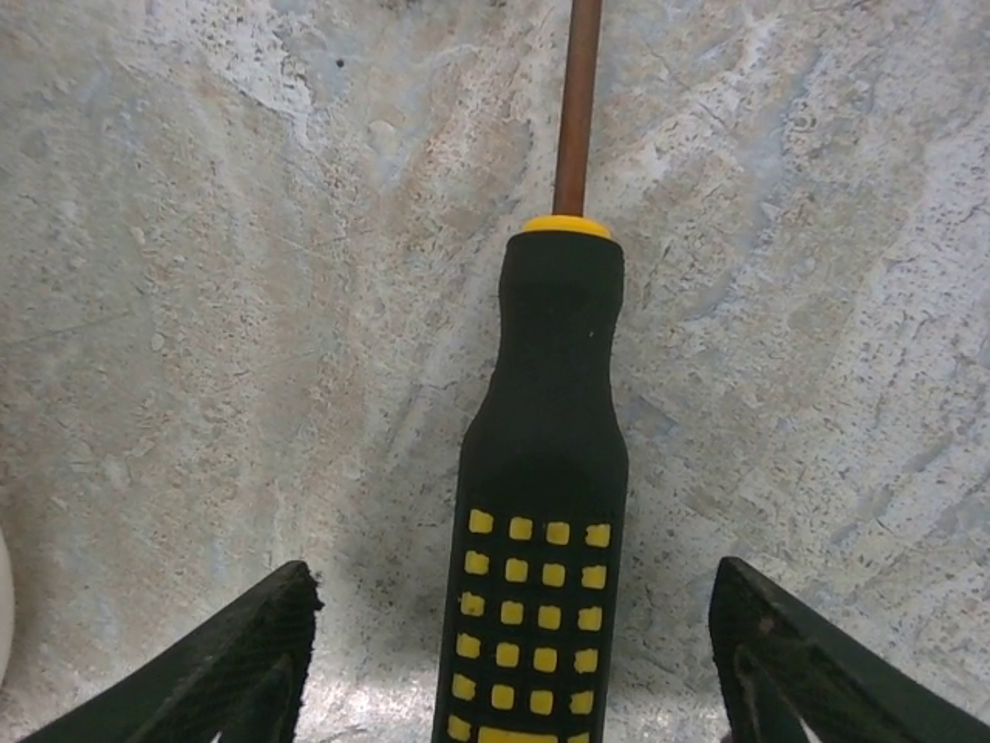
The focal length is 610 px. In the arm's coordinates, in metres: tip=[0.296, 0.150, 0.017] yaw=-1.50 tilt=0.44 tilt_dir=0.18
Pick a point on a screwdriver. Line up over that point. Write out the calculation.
Screwdriver: at (542, 511)
Spot straight below the gripper: (513, 593)
Gap right in the image ~ 0.005 m
Gap up in the image ~ 0.016 m
Image right, in the arm's axes = (cos(yaw), sin(yaw)) = (cos(-1.50), sin(-1.50)) = (0.071, -0.997)
Image up, in the arm's axes = (-sin(yaw), cos(yaw)) = (0.997, 0.071)
Move = gap right * image right + gap up * image up = 0.005 * (0.071, -0.997) + 0.016 * (0.997, 0.071) = (0.016, -0.004) m
New position = tip + move = (0.296, 0.150) + (0.016, -0.004) = (0.312, 0.146) m
Length of the move = sqrt(0.016**2 + (-0.004)**2) = 0.016 m
Lined up already (within 0.02 m)? 0.016 < 0.02, so yes
